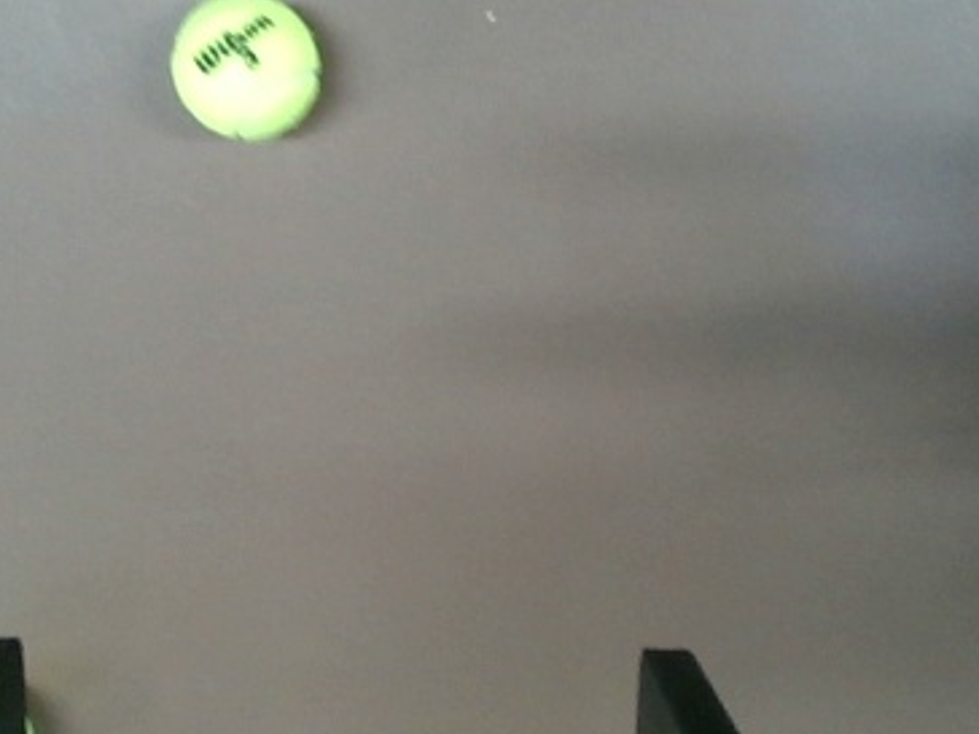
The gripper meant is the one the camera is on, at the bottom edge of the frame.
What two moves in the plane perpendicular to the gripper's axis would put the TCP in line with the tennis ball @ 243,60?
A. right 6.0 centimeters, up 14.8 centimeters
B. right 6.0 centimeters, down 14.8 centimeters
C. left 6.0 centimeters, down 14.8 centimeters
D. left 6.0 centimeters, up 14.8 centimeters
D
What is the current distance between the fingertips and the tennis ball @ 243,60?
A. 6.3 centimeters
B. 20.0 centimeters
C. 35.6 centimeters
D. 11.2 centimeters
C
